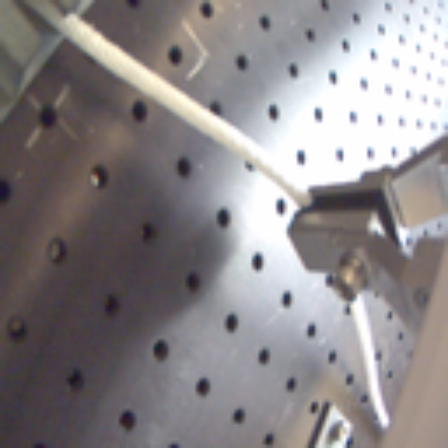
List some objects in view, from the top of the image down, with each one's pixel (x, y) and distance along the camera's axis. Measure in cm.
- gray metal bracket: [26, 40], 8.2 cm
- white cable: [103, 50], 11.0 cm

